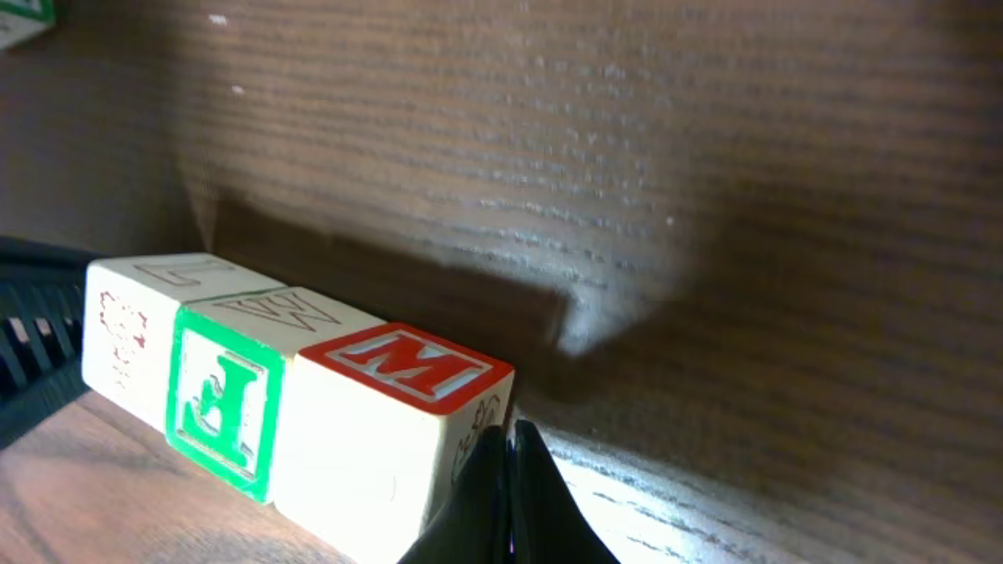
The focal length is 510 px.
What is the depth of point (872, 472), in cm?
8.4
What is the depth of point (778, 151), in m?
0.083
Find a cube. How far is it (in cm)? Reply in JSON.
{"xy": [395, 394], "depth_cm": 8.3}
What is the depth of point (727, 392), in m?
0.090
